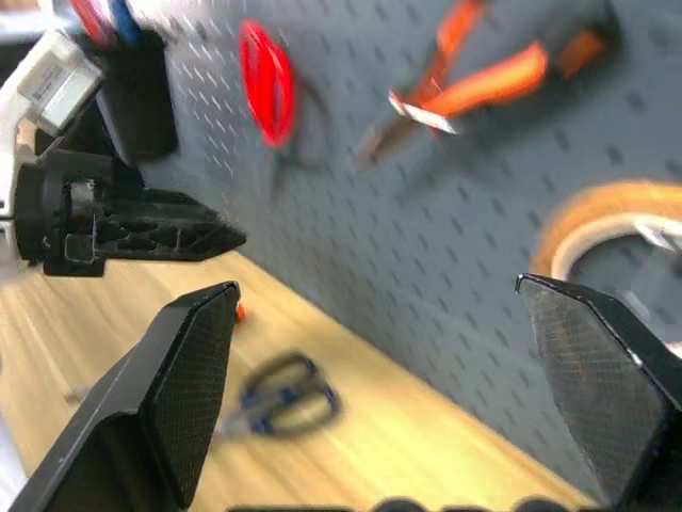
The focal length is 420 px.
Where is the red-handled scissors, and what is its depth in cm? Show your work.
Location: (266, 66)
Endpoints: (257, 23), (282, 147)
Apparent size = sqrt((282 - 257)**2 + (147 - 23)**2) = 126 px
Actual size ~ 10.0 cm
Depth = focal length * actual size / apparent size = 420 * 10.0 / 126 = 33.3 cm
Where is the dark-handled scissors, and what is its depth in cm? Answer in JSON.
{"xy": [288, 400], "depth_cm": 38.0}
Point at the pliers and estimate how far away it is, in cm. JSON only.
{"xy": [505, 84], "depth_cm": 19.5}
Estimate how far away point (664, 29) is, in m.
0.158
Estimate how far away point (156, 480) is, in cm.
6.8
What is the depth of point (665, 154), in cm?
17.6
